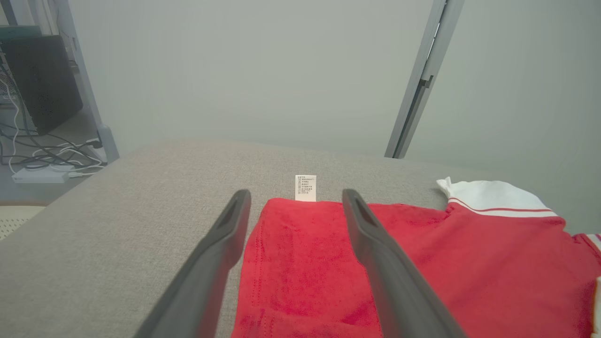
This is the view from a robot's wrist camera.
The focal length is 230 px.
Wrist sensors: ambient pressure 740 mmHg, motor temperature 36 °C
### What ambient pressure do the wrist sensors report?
740 mmHg

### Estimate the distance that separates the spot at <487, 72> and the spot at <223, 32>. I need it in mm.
708 mm

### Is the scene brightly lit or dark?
Brightly lit

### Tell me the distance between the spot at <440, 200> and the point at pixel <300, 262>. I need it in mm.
233 mm

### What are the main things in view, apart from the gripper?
Cloth, a small printed label, a table, wall panels, cables and a dark panel

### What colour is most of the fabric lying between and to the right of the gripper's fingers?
Red

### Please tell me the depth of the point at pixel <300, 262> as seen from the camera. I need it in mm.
201 mm

